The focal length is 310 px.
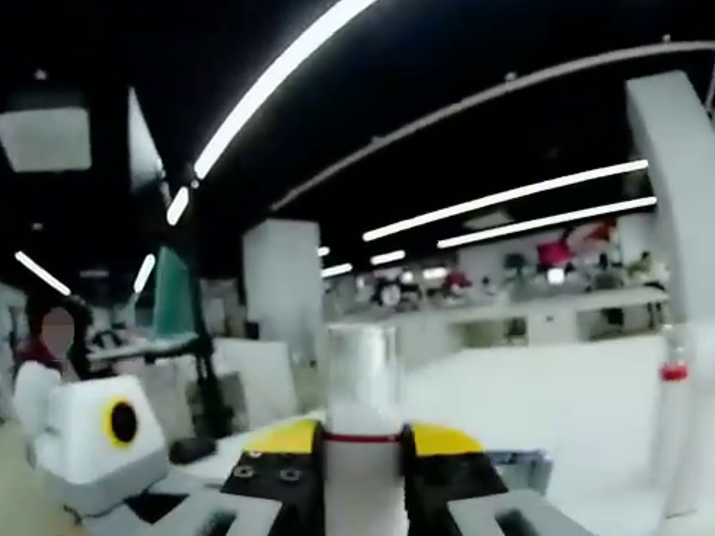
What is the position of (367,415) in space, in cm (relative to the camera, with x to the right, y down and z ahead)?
(0.3, 4.9, 9.4)

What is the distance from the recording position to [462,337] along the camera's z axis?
2.796 metres

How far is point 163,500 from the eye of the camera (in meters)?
0.109

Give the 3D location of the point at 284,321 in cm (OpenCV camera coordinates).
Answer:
(-105.1, 75.6, 432.5)

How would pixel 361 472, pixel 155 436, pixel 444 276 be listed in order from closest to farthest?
pixel 361 472 → pixel 155 436 → pixel 444 276

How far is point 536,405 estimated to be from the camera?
17.92 inches

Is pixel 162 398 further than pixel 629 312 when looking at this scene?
No

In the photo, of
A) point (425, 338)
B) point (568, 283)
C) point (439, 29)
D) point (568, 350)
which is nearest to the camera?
point (568, 350)

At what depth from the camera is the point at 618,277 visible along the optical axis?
300.6 centimetres

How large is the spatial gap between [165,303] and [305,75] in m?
2.322

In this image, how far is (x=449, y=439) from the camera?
8.9cm

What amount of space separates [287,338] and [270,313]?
437mm

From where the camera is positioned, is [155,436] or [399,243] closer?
[155,436]

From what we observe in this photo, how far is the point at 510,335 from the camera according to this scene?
9.618ft

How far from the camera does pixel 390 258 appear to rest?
5126 mm

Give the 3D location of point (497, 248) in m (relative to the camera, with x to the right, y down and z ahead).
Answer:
(2.211, -0.336, 4.559)

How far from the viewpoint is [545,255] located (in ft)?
13.527

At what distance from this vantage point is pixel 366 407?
9.5 centimetres

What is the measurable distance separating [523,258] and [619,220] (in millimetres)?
1758

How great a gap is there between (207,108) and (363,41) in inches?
57.26

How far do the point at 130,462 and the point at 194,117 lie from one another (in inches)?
119.98

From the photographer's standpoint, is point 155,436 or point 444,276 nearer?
point 155,436

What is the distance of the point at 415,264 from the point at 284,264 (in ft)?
6.836
